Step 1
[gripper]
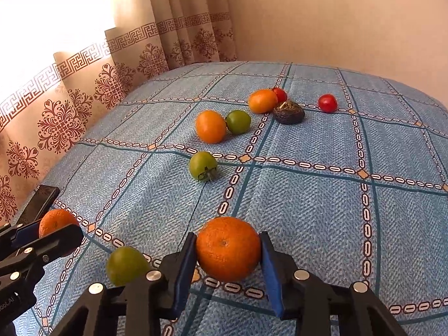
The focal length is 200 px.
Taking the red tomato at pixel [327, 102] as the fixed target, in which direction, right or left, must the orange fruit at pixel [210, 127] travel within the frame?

right

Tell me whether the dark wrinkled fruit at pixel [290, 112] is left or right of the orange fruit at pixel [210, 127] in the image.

right

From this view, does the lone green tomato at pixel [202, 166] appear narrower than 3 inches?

yes

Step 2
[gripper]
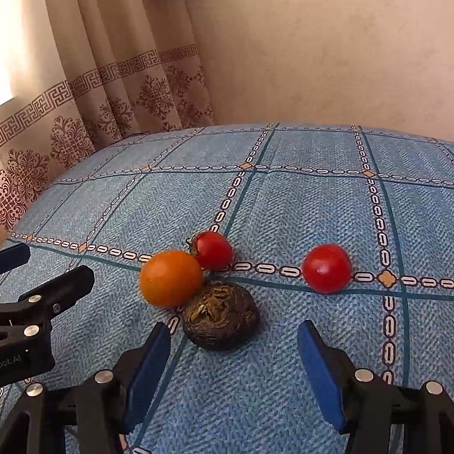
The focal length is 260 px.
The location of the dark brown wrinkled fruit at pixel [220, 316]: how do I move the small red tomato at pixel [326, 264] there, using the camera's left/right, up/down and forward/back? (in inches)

left by 2.3 inches, then down by 1.0 inches, then back by 0.3 inches

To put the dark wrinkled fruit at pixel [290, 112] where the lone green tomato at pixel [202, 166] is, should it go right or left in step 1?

left

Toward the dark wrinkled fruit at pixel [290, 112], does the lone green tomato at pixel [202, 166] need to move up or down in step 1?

up

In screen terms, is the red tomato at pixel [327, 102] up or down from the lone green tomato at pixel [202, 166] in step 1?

up

